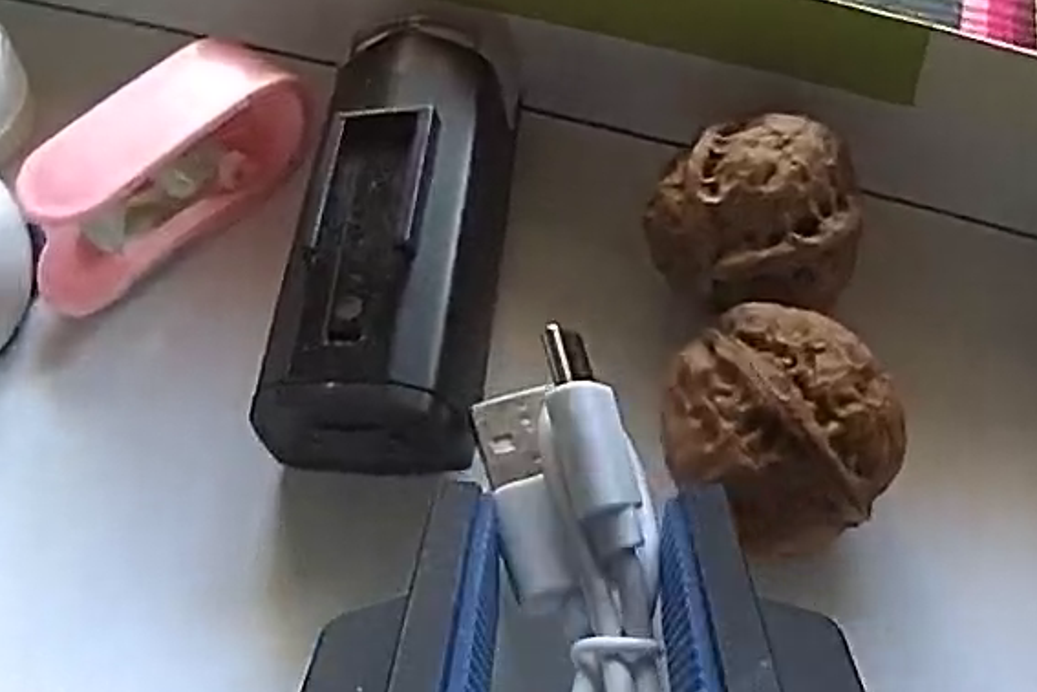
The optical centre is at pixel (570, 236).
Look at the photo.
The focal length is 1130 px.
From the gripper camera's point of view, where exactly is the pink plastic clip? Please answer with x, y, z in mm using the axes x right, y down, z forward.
(-58, -9, 155)

